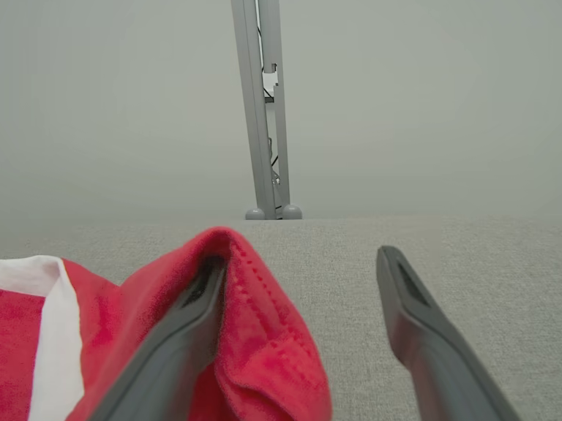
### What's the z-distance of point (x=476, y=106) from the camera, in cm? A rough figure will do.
Close to 60 cm.

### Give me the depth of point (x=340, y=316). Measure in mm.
257 mm from the camera.

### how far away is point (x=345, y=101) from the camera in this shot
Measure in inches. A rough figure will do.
About 25 in.

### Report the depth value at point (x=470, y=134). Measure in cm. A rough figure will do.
63 cm.

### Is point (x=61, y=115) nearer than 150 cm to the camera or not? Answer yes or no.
Yes

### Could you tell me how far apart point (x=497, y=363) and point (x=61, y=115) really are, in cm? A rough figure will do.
roughly 74 cm

